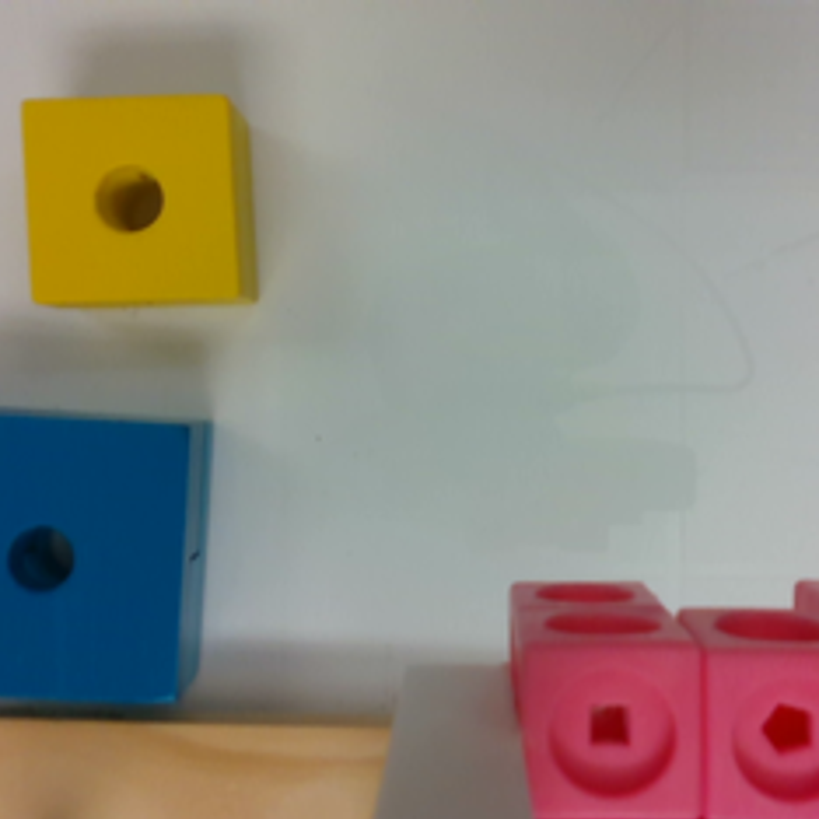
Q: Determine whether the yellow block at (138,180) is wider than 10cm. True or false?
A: False
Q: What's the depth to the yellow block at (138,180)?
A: Approximately 27.7cm.
